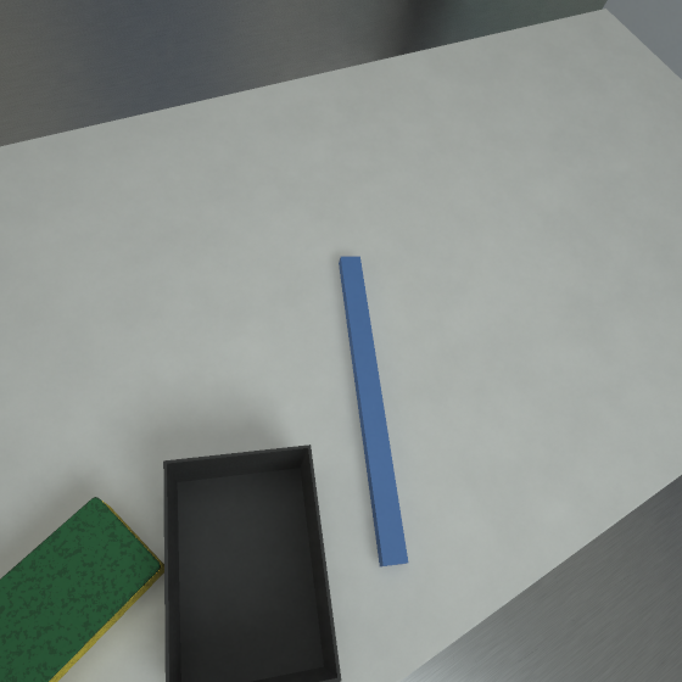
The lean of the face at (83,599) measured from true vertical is 90 deg.
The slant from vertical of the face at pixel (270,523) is 90 deg.
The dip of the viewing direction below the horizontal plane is 62 deg.
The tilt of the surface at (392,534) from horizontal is 0 deg.
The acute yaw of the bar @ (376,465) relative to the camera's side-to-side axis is 83 deg.
